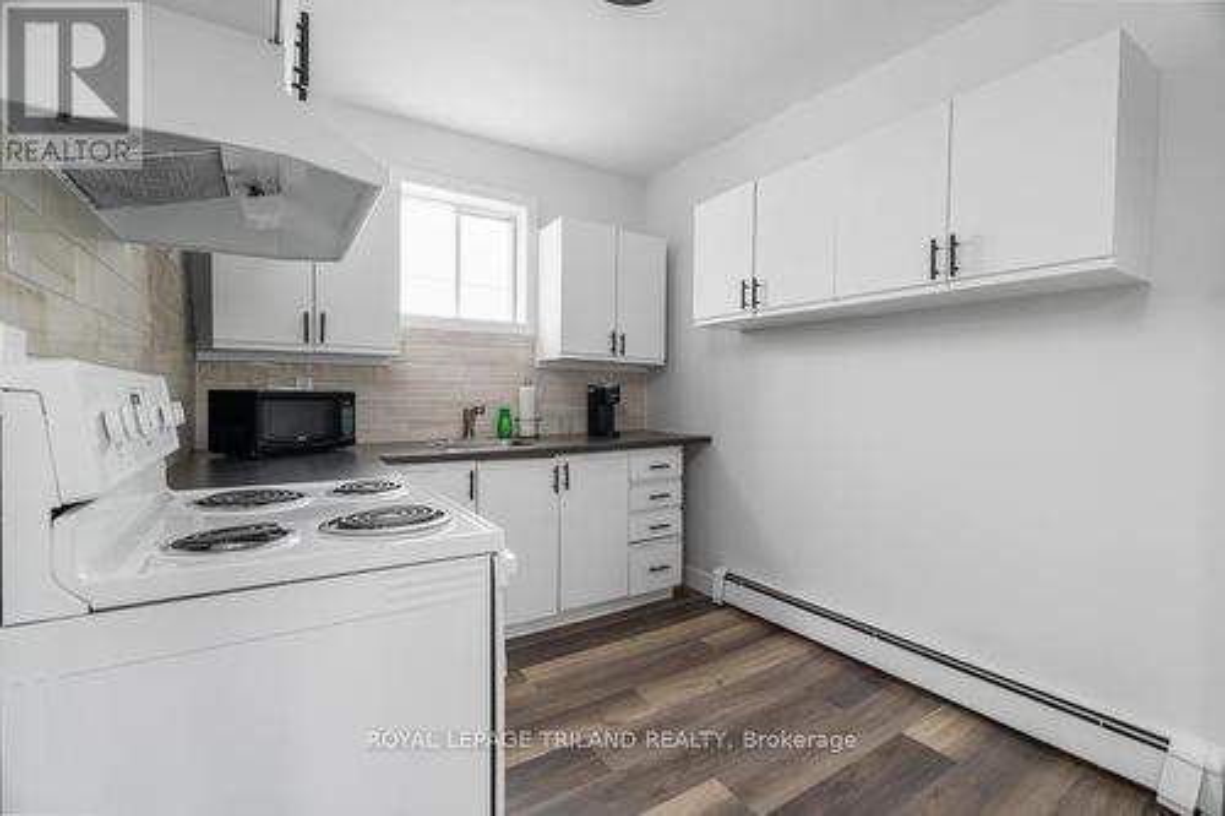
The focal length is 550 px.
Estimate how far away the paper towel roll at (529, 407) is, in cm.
323.4
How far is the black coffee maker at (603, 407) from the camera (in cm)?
332.6
